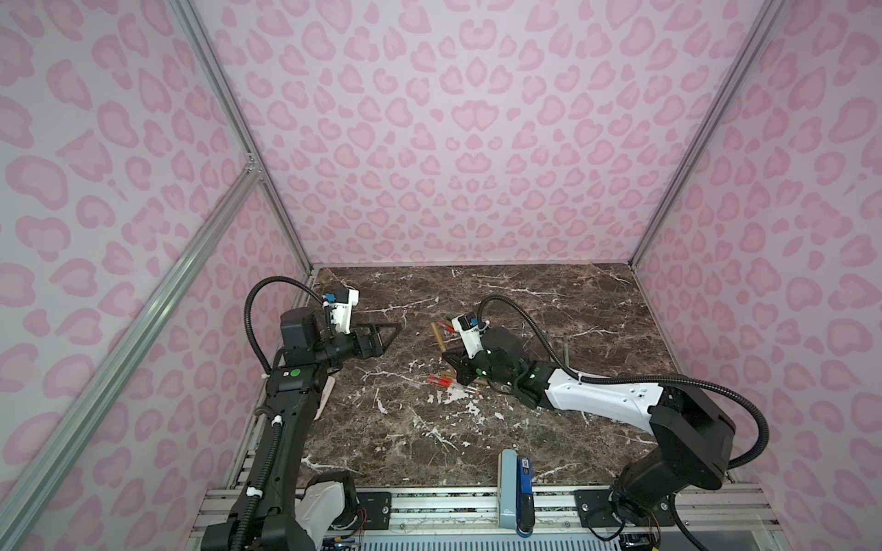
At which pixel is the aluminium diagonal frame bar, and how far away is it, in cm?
(108, 374), 53.4 cm
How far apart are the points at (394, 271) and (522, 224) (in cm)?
46.7
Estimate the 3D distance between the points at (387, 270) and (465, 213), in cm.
34.3
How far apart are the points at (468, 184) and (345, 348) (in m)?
0.626
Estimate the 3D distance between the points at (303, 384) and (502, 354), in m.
0.342
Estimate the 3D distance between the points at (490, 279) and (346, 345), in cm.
63.8
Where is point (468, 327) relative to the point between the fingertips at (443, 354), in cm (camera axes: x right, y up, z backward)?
5.4, 7.5, 10.5
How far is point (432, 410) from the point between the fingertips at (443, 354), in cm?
18.4
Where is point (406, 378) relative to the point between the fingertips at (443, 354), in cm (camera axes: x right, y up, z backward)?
-10.7, -9.3, -13.9
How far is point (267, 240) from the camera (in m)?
1.036
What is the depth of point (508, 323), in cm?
107.2
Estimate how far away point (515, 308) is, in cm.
59.6
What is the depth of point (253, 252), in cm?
97.7
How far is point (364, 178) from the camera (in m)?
1.017
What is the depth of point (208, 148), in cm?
79.3
